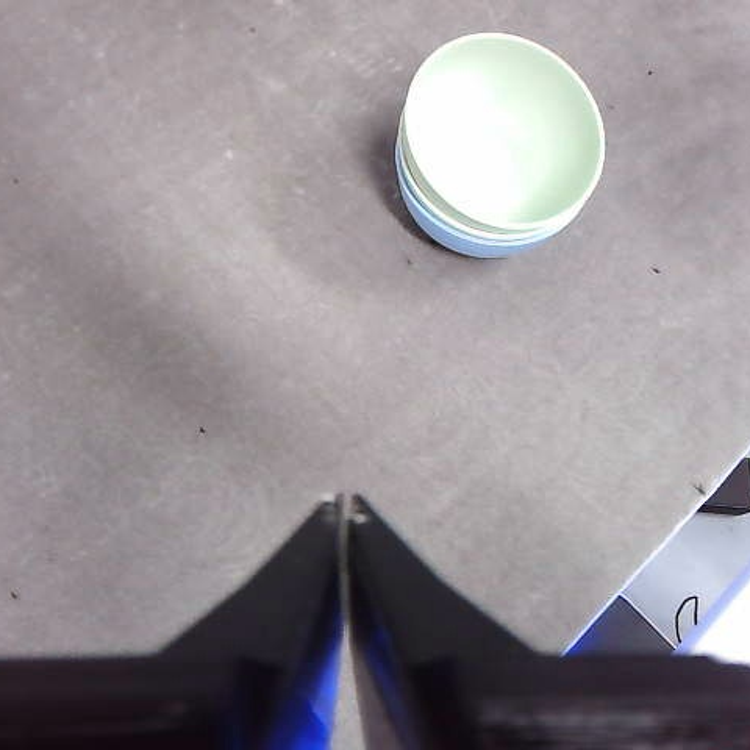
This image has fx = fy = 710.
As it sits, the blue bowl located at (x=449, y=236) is 4.2 cm tall.
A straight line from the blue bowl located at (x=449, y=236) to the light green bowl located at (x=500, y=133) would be 10.6 cm long.
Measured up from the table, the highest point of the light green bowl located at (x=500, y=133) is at 6.8 cm.
